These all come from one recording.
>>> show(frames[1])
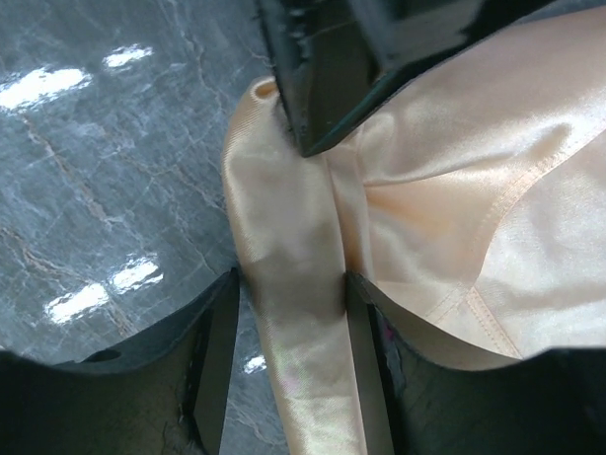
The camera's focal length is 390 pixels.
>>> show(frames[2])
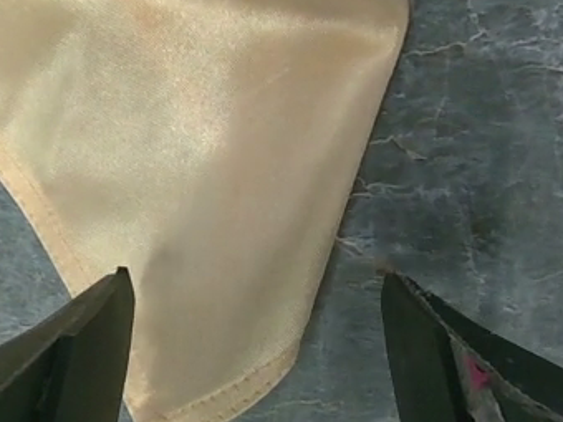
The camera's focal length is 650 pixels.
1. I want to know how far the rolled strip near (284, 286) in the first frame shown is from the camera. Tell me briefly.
The depth is 145 mm.
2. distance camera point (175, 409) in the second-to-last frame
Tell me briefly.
About 71 mm from the camera.
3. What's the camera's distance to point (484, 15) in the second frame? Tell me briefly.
The depth is 145 mm.
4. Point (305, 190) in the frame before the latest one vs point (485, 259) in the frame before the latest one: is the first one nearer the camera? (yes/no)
Yes.
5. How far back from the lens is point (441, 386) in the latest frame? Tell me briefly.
It's 105 mm away.
